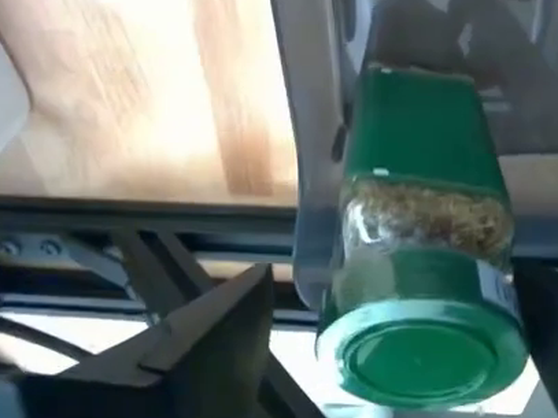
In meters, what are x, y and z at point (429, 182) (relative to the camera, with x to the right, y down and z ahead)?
(0.035, -0.006, 0.100)

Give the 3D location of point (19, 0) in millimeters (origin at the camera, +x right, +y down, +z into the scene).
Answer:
(-94, -77, 179)

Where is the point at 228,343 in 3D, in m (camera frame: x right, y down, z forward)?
(-0.009, 0.024, 0.083)

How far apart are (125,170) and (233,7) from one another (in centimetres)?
9.9

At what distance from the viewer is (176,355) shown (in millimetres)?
66

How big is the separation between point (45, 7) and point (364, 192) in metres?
0.148

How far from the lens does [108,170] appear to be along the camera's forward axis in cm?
22.7

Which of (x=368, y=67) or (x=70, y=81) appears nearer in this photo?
(x=368, y=67)

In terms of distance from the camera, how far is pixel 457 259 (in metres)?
0.090

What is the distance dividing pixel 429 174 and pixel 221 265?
0.142 metres

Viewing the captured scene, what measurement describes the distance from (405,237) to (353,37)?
93 mm

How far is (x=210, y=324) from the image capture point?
75 millimetres

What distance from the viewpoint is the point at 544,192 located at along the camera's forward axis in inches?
6.96

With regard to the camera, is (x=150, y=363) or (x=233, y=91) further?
(x=233, y=91)

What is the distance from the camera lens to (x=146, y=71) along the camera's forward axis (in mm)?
188

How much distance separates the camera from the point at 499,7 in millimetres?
138

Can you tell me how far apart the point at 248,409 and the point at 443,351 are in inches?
1.68

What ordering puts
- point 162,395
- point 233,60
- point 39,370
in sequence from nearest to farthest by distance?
point 162,395 → point 233,60 → point 39,370

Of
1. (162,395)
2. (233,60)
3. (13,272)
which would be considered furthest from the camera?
(13,272)

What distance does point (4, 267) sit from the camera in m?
0.266

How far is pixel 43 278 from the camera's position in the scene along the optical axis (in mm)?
265

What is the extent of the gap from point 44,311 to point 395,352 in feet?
0.800

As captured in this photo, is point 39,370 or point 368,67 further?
point 39,370
